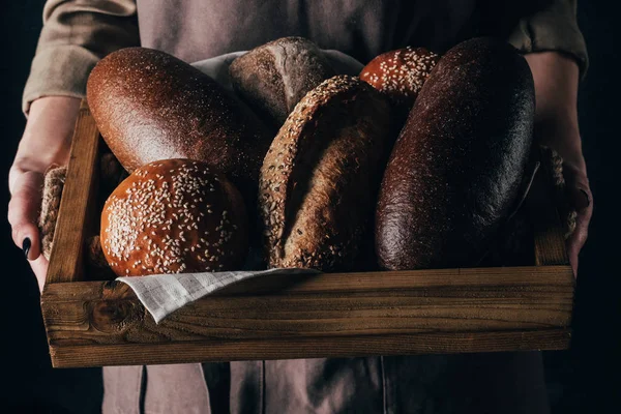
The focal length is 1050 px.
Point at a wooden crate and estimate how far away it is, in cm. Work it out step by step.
Location: (298, 302)
Edge pixels: (46, 290), (567, 311)
Span in pixels = √((567 - 46)² + (311 - 290)²) = 521 px
Physical span ≈ 42.0 cm
Distance from the camera = focal length · physical span / span in pixels = 1050 · 42.0 / 521 = 84.6 cm
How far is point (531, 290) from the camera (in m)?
0.84
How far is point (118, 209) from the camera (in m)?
0.88
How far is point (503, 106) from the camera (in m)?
0.90
